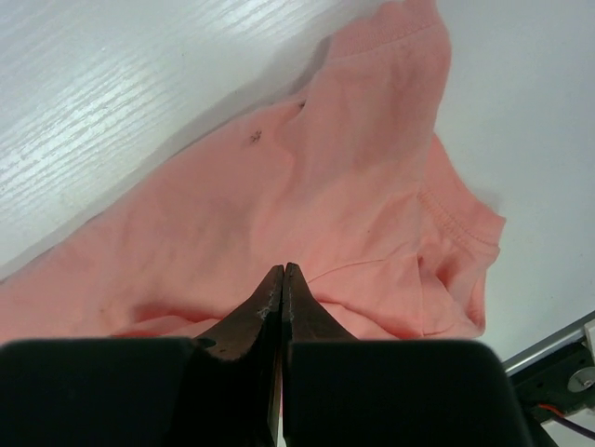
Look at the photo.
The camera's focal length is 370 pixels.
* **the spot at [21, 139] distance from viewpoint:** 0.170 metres.
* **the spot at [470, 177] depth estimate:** 0.225 metres.
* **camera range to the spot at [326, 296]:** 0.232 metres.
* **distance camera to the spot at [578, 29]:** 0.200 metres.
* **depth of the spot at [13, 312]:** 0.198 metres.
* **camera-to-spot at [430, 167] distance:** 0.214 metres.
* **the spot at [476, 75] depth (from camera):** 0.200 metres.
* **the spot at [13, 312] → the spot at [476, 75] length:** 0.284 metres.
